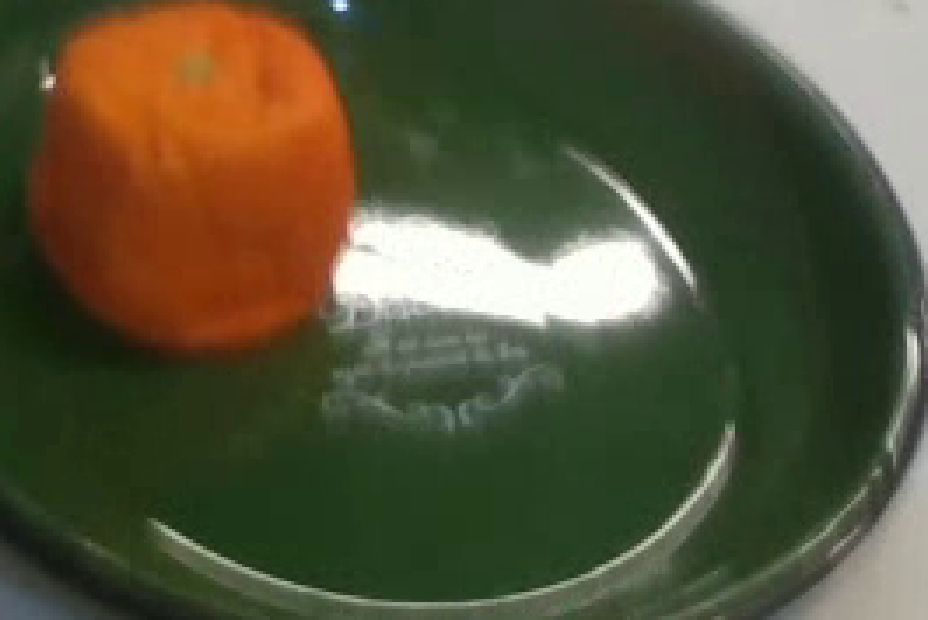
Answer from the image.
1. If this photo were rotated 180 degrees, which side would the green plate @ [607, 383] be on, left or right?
left
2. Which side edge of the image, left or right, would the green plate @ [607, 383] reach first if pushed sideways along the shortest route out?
right
